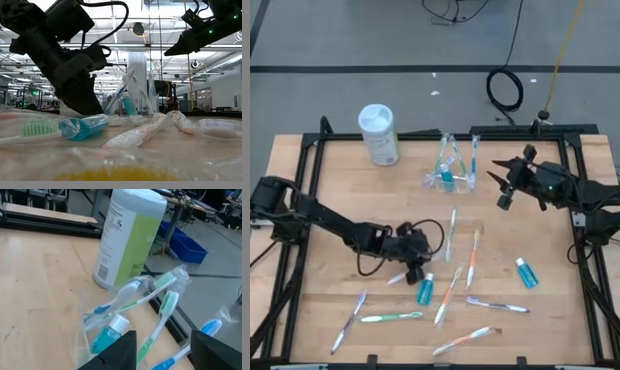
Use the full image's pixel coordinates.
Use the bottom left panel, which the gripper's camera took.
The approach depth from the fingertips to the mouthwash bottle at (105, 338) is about 0.15 m.
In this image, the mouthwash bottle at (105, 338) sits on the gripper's left.
